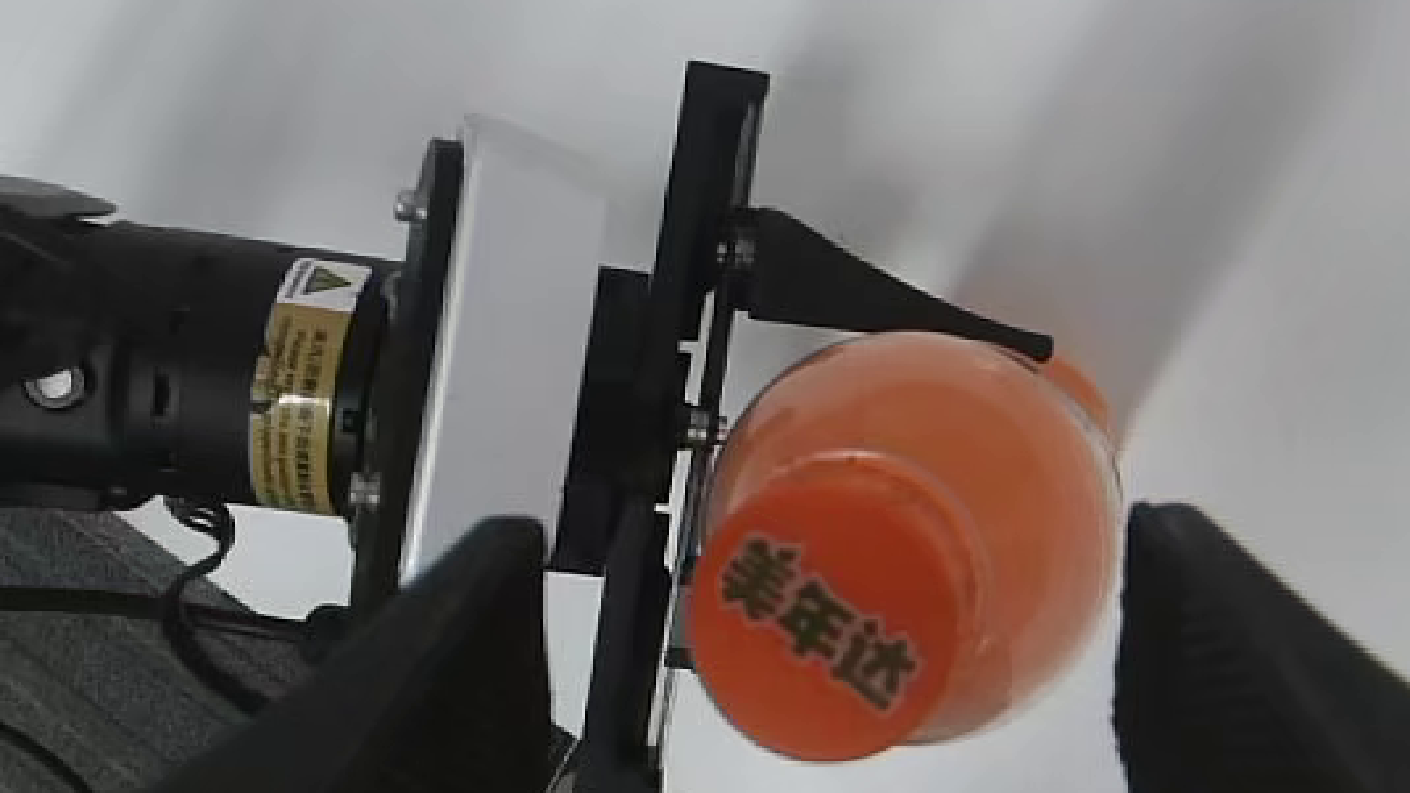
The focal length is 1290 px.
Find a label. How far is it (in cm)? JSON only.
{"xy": [296, 375], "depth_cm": 25.2}
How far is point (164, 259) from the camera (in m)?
0.258
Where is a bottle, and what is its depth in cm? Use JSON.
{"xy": [915, 507], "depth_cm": 13.3}
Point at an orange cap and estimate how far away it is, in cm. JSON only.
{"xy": [828, 617], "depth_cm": 12.9}
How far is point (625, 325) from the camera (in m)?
0.260
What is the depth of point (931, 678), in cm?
12.9
